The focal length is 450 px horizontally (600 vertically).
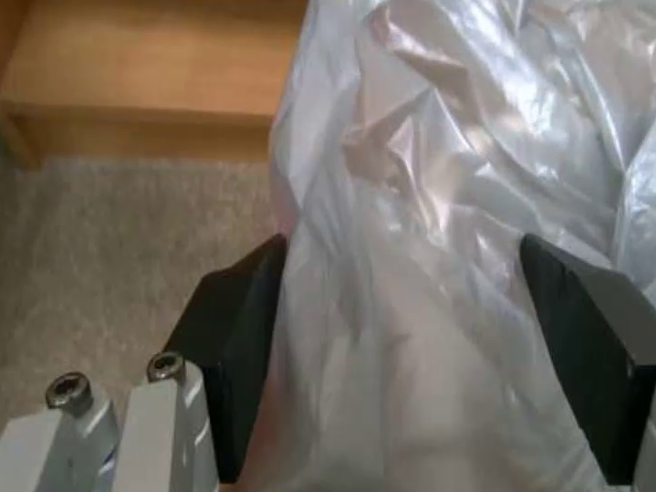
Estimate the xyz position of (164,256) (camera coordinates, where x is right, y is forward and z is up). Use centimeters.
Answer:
(-14.3, 40.3, -0.7)

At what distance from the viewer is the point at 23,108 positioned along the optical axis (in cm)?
37.8

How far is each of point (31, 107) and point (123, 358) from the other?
170mm

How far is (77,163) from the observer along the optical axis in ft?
1.392

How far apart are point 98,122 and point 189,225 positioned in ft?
0.321

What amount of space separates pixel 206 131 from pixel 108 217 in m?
0.106

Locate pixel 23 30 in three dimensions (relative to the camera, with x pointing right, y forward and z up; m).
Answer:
(-0.258, 0.398, 0.137)

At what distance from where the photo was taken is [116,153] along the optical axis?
421mm

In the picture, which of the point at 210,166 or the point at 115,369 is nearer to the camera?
the point at 115,369

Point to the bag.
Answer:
[492,201]

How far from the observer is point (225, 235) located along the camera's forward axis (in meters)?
0.413

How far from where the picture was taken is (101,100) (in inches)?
14.94

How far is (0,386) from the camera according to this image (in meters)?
0.358

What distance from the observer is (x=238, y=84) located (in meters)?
0.393

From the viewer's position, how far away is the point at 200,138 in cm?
40.5

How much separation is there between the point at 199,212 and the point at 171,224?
2.6 centimetres

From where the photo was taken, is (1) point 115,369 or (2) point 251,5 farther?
(2) point 251,5
